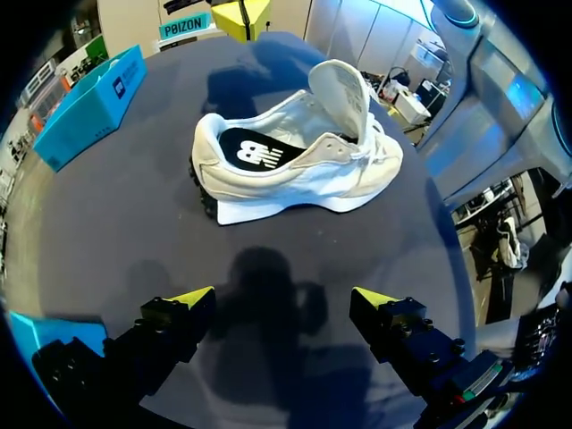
Question: Looking at this photo, what's the depth of the spot at [231, 128]? Measure in centimetres.
Answer: 16.9 cm

Question: I'm trying to tell which is farther from the camera, the spot at [168, 195] or the spot at [195, 366].
Answer: the spot at [168, 195]

Question: Say the depth of the spot at [365, 248]. Measure in centimetres.
Answer: 23.3 cm

Question: how far apart the spot at [353, 262] and the spot at [211, 352]
Measure in centimetres.
Answer: 20.7 cm

